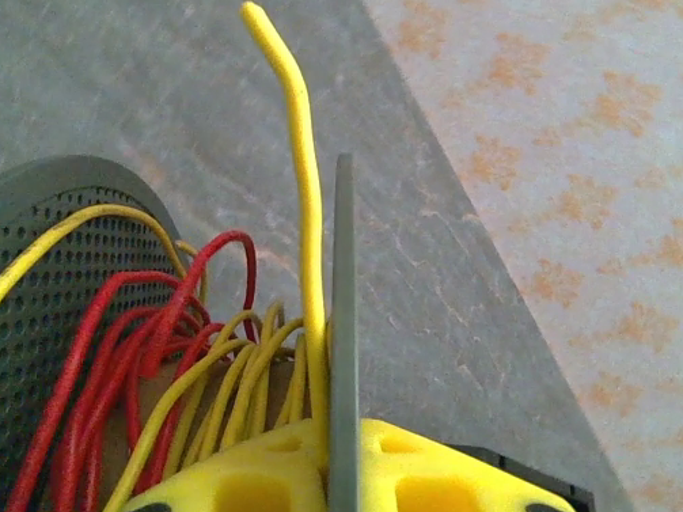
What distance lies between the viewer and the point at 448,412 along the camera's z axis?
1.359 feet

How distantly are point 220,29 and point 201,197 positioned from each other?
129 millimetres

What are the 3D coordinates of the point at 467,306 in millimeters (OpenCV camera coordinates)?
(114, 45, 478)

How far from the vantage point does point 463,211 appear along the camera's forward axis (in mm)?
523

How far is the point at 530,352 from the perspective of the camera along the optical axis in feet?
1.771

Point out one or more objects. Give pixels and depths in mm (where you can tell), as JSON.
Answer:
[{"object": "perforated grey disc", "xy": [40, 302], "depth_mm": 119}, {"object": "thin grey plate", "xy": [344, 264], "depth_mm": 76}, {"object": "cables", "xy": [158, 352]}]

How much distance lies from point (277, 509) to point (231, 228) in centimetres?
25.5

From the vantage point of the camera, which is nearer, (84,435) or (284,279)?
(84,435)

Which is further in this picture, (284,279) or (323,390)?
(284,279)

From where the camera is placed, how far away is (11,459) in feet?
0.372

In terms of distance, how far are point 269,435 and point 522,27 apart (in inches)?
18.06

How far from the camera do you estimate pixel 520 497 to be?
0.065 meters

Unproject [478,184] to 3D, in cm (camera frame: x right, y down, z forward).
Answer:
(13.9, -7.3, 53.4)

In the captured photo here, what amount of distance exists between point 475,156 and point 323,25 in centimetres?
19.4

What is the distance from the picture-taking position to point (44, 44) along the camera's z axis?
26.4 cm

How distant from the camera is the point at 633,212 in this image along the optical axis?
18.68 inches

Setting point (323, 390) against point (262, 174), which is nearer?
point (323, 390)

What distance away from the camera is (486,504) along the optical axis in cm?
6.4
